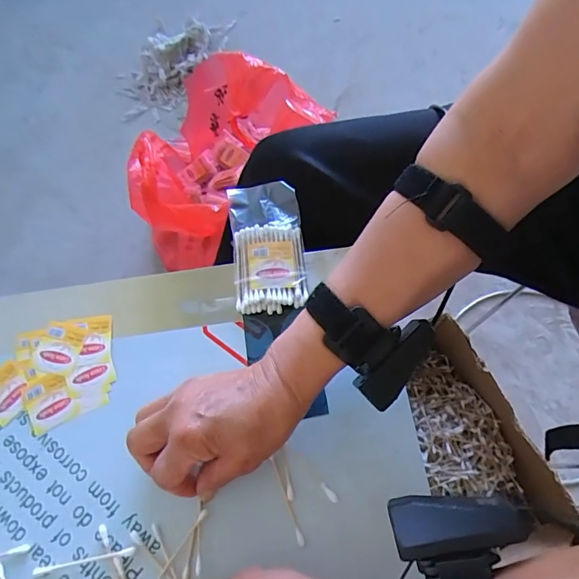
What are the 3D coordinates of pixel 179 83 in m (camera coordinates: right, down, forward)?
(-0.288, -0.542, 1.129)

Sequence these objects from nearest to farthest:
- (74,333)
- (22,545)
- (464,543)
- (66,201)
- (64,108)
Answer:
(464,543) → (22,545) → (74,333) → (66,201) → (64,108)

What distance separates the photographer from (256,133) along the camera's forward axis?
935 mm

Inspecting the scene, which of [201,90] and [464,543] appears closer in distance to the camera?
[464,543]

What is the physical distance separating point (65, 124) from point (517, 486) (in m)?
1.26

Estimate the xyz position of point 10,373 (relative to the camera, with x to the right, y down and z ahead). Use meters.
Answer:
(-0.237, 0.071, 0.368)

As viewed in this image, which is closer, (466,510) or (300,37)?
(466,510)

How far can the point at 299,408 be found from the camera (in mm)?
290

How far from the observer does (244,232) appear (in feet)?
1.28

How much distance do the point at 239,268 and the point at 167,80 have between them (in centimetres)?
92.8

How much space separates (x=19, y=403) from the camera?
35.9 cm

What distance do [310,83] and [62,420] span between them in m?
1.14

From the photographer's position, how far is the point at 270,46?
1.13 meters

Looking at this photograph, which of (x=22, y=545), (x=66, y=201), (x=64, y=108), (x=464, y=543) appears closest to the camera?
(x=464, y=543)

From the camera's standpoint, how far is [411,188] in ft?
0.89

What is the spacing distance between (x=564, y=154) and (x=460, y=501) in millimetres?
206

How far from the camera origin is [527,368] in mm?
795

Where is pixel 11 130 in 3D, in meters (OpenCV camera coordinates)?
(-0.718, -0.410, 1.119)

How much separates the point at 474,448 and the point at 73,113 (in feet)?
3.92

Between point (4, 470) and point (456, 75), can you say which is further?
point (456, 75)

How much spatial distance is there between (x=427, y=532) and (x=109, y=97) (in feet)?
3.99

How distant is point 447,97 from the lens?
1.17 m

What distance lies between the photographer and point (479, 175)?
25.2 centimetres
